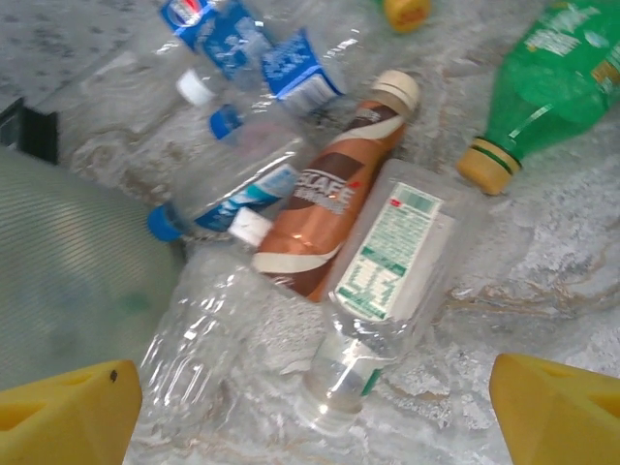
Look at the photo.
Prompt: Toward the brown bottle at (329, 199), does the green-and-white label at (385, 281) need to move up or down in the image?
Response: up

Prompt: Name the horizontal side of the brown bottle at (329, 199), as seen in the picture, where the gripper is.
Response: left

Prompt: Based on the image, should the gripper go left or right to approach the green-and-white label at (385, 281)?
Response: right

